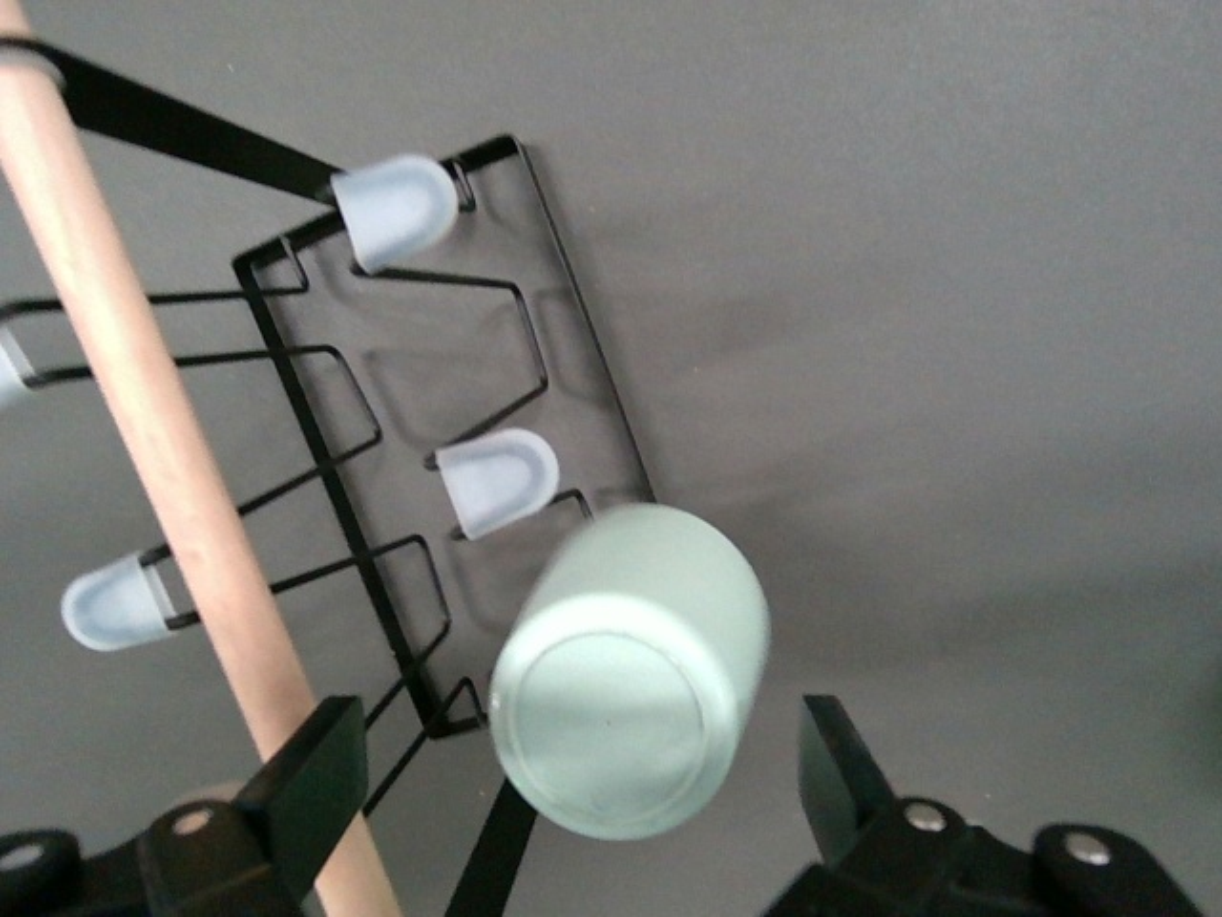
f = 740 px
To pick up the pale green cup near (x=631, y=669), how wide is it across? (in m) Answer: Somewhere near 0.056 m.
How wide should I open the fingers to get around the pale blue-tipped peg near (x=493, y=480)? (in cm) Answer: 2.5 cm wide.
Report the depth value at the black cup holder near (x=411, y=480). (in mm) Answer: Looks like 324 mm.
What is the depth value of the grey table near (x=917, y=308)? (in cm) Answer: I'd say 29.6 cm.
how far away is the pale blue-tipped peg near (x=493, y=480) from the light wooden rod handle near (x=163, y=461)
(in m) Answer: I get 0.064 m.
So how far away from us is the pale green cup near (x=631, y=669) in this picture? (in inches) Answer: 6.3 in from the camera.
